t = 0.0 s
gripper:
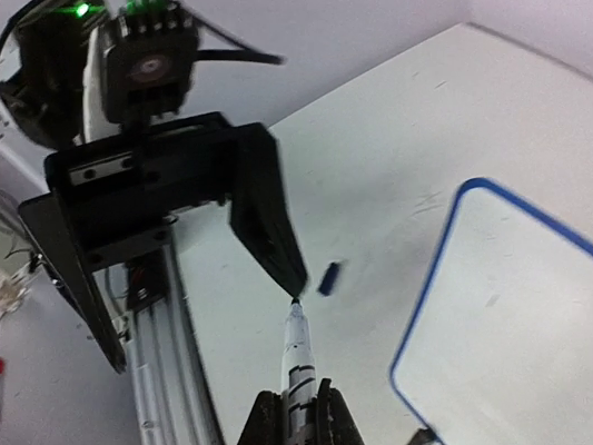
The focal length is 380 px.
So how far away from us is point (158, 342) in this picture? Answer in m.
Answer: 0.474 m.
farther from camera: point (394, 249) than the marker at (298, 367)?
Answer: Yes.
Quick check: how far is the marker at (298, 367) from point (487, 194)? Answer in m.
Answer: 0.160 m.
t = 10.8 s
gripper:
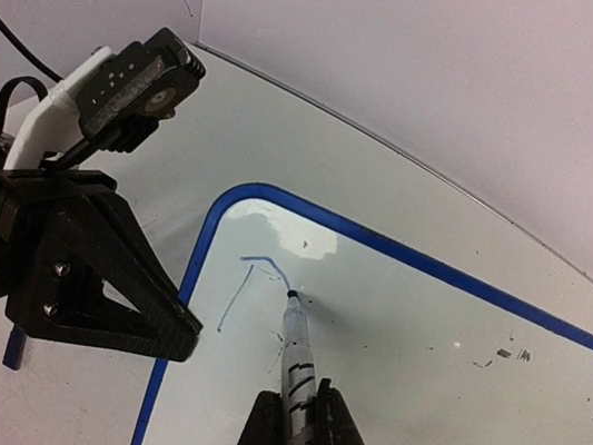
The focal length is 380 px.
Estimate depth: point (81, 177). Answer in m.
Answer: 0.167 m.
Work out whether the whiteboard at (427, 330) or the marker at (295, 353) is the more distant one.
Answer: The whiteboard.
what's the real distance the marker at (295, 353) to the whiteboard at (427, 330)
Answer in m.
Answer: 0.052 m.
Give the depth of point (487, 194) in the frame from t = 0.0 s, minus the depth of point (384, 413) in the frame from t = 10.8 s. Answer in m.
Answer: 0.066 m.
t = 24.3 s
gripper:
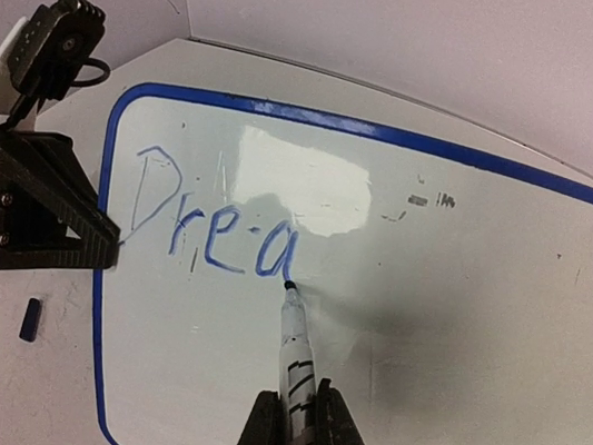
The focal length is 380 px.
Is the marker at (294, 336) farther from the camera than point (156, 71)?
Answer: No.
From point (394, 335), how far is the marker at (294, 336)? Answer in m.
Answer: 0.042 m.
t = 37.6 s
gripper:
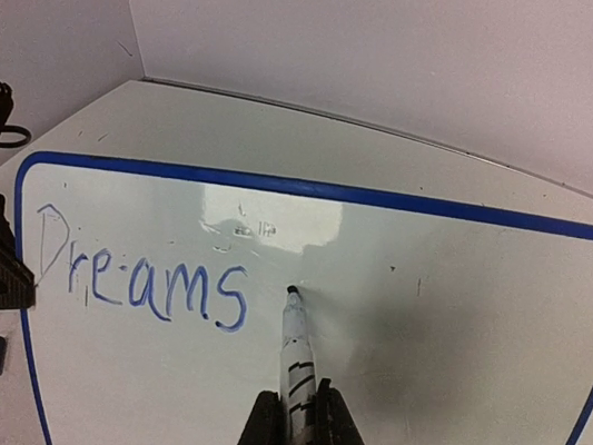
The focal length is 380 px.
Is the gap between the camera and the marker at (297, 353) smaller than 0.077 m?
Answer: No.
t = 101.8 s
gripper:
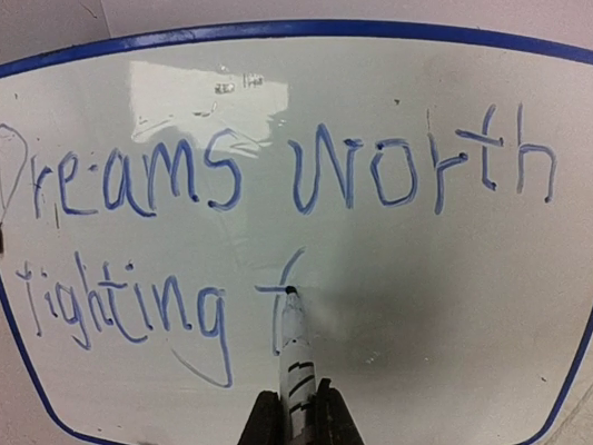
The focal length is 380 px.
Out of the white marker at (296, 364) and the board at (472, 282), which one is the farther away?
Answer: The board.
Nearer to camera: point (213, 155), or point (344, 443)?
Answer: Point (344, 443).
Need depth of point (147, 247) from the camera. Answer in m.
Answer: 0.140 m.
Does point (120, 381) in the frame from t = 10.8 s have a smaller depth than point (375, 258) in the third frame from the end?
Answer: No.
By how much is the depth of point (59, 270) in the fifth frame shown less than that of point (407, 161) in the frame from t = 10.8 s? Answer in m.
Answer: 0.394 m.
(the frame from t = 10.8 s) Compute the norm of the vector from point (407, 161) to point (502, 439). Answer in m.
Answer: 0.456 m.
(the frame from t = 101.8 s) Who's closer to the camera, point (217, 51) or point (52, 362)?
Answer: Point (217, 51).
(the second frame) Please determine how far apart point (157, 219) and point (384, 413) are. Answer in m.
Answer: 0.304 m.
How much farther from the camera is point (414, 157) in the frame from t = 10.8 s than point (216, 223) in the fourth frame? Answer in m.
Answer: 0.446 m.
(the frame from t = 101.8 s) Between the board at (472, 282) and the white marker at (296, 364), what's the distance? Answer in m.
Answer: 0.078 m.
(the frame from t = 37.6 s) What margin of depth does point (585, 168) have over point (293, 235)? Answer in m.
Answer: 0.291 m.
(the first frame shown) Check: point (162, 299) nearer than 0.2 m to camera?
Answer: No.
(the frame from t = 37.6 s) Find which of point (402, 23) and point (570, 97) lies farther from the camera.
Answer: Point (402, 23).
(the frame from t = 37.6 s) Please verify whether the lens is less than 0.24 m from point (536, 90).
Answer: No.
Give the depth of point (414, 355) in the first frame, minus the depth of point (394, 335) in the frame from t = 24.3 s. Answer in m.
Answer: 0.151 m.
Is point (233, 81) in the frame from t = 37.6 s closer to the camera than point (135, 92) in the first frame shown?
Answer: No.
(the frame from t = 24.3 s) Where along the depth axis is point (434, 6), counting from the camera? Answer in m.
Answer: 0.445 m.
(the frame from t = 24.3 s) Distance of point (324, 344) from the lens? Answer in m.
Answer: 0.143 m.
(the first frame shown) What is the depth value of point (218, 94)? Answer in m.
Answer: 0.655 m.
